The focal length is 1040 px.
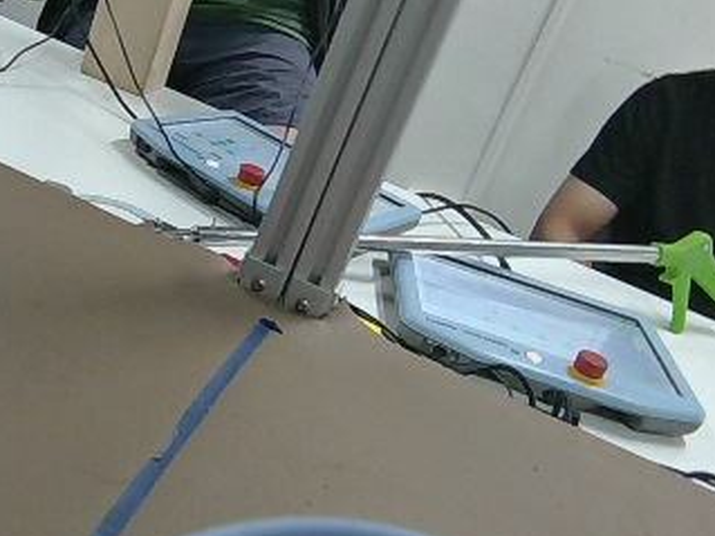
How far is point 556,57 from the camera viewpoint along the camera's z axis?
2510 millimetres

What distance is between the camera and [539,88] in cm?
253.8

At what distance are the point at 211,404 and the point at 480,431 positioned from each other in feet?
0.597

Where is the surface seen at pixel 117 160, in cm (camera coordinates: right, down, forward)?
(-26.1, -11.8, 110.8)

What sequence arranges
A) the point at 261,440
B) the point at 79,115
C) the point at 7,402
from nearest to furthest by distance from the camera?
the point at 7,402, the point at 261,440, the point at 79,115

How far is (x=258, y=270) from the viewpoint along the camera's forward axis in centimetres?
68.5

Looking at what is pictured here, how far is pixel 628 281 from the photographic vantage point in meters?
1.422

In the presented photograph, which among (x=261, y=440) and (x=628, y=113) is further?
(x=628, y=113)

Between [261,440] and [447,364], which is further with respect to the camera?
[447,364]

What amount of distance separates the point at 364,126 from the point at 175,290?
0.159 meters

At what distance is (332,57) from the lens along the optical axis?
2.066 ft

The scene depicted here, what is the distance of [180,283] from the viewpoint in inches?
26.44

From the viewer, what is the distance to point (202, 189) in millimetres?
1084

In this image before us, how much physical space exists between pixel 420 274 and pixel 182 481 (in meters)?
0.591

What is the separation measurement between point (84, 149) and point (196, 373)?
587 mm

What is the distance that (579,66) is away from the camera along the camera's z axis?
2512 mm

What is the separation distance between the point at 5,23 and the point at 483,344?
87.0cm

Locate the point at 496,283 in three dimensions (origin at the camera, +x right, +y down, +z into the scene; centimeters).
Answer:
(14.4, 1.6, 111.8)

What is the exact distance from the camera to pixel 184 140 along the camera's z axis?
3.781ft

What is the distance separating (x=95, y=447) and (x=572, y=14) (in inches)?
86.25

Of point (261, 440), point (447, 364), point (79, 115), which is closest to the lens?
point (261, 440)

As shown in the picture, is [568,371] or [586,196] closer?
[568,371]

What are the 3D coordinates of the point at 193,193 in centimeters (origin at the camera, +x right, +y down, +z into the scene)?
(-17.6, -8.0, 110.2)
